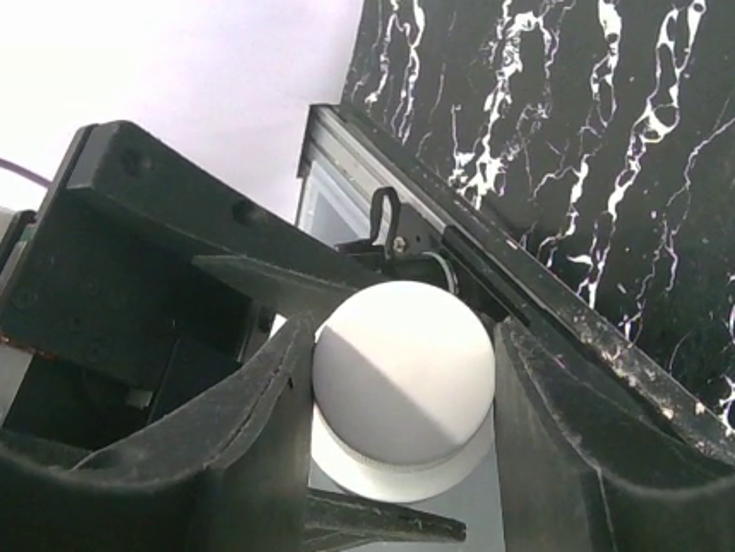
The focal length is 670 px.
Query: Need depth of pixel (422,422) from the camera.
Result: I'd estimate 0.14 m.
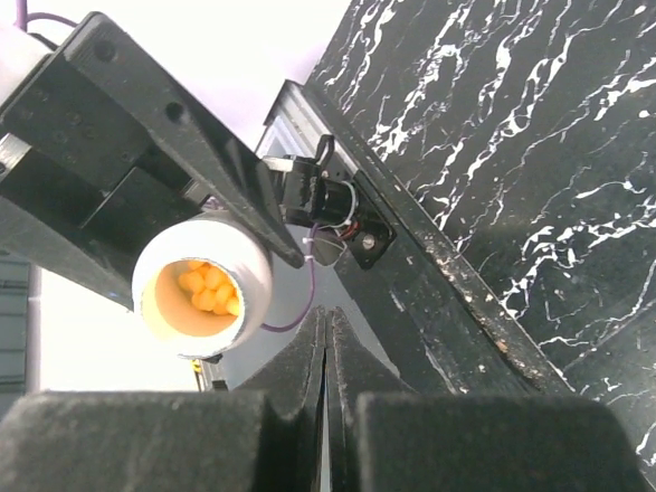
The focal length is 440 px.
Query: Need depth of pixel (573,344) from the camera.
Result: I'd estimate 0.37 m.
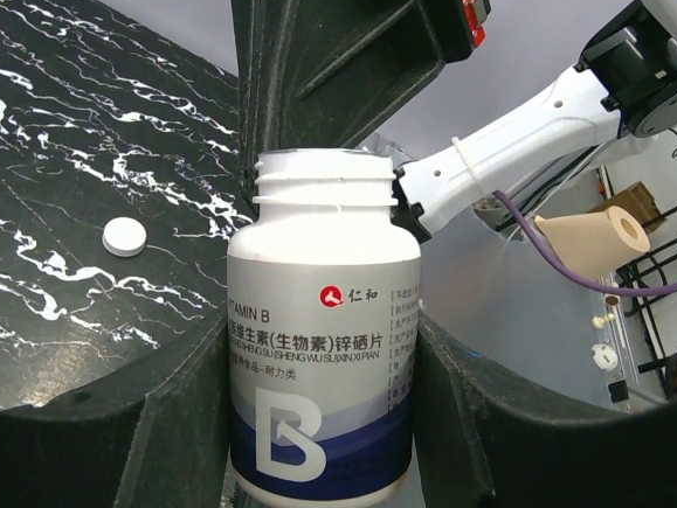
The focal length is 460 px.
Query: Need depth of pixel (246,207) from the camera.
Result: I'd estimate 0.55 m.
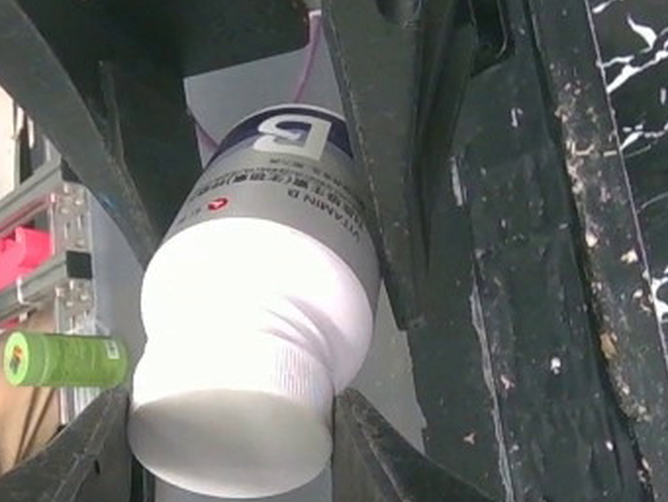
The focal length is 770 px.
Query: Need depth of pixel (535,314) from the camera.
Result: I'd estimate 0.47 m.
